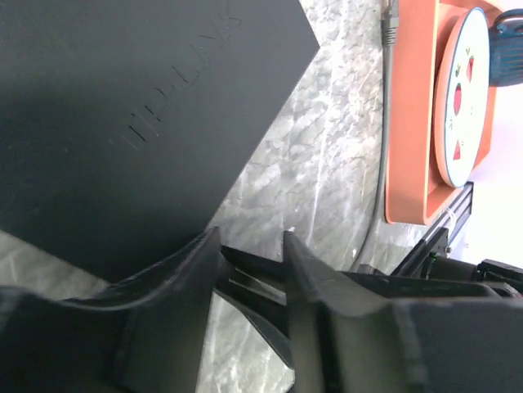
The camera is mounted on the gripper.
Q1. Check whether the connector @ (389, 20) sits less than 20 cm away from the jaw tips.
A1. Nope.

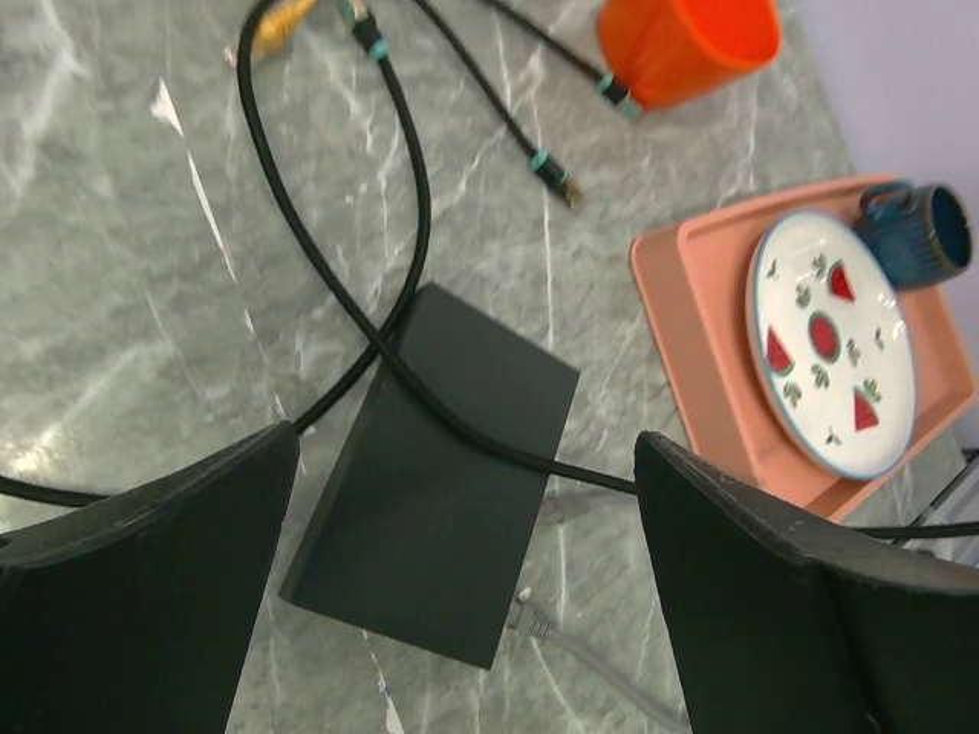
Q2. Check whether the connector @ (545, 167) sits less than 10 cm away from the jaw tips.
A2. Nope.

